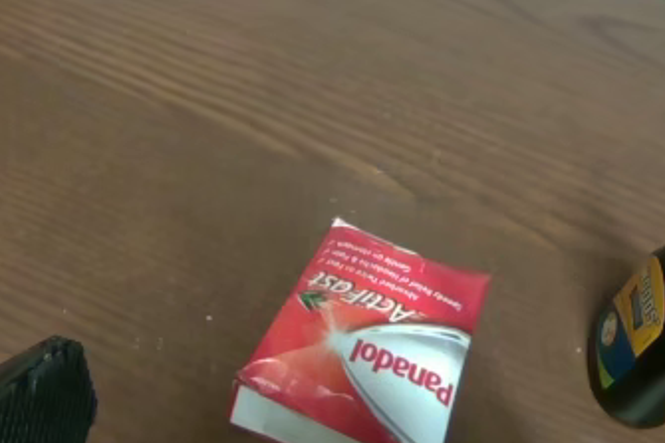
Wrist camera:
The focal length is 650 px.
Left of the end effector or right of it, where's the red box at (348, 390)? That's left.
what is distance of the red box to the camera Approximately 215 mm.
